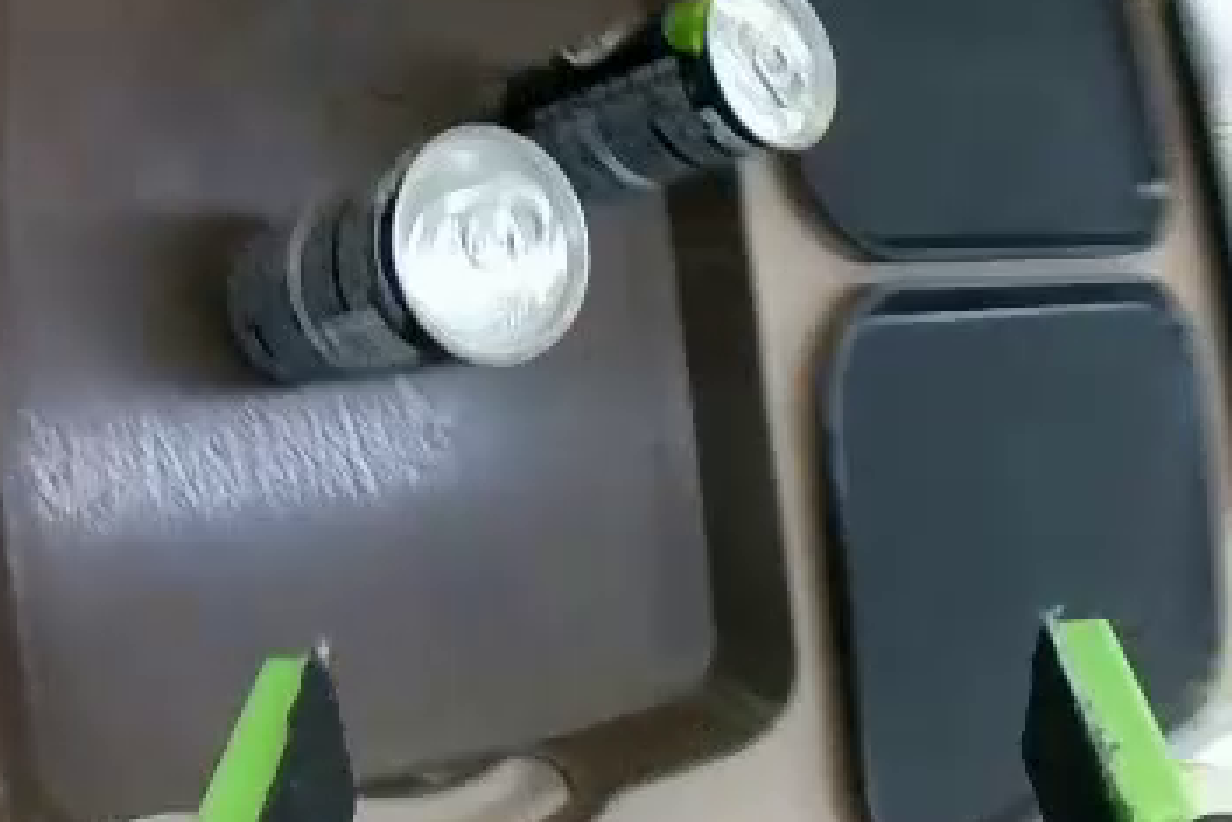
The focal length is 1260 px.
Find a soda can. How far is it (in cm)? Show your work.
Location: (726, 78)
Opposite edges: (639, 24), (708, 170)
Apparent size = sqrt((708 - 639)**2 + (170 - 24)**2) = 161 px
Actual size ~ 4.8 cm
Distance = focal length * actual size / apparent size = 1260 * 4.8 / 161 = 37.6 cm
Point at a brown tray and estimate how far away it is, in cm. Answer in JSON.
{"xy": [533, 561], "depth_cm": 42.2}
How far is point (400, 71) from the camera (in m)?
0.41
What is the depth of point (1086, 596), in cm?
63.2
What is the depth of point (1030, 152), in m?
0.65
